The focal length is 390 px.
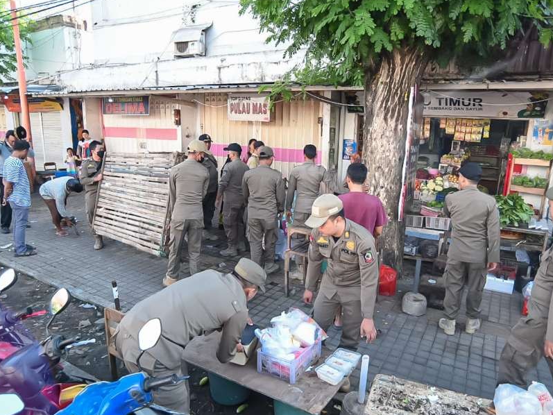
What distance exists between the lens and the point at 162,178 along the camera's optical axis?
734 centimetres

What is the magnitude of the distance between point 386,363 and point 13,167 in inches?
297

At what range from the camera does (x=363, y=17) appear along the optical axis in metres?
4.67

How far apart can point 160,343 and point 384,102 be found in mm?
4835

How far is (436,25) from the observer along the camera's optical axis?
189 inches

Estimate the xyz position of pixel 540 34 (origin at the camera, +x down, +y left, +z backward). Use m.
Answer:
(-2.17, -3.32, -4.81)

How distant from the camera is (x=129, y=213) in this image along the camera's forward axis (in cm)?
765

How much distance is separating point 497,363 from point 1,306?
5.29 meters

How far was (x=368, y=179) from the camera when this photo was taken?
6.43 metres

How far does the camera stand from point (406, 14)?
15.9 ft

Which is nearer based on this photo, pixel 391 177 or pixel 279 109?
pixel 391 177

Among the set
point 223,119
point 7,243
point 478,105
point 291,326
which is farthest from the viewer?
point 223,119

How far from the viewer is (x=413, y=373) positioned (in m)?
4.37

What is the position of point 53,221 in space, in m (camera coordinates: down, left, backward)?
(0.35, 5.44, -9.75)

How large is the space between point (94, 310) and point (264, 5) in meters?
5.15

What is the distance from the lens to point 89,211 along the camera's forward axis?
341 inches

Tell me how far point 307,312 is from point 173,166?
10.9 feet

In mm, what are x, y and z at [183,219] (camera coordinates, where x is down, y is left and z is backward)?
(196, 1469, -6261)

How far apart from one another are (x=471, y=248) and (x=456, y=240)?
22 centimetres

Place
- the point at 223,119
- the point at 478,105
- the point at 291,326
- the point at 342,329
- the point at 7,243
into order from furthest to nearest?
the point at 223,119 > the point at 7,243 > the point at 478,105 > the point at 342,329 > the point at 291,326

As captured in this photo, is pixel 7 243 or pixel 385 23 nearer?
pixel 385 23

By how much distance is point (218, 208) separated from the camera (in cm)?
936

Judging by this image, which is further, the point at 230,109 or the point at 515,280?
the point at 230,109
